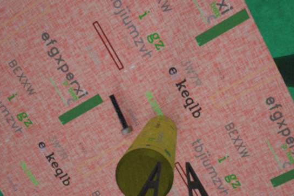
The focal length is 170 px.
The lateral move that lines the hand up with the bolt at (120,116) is 8 cm to the left.
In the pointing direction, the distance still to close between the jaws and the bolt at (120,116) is 13 cm.
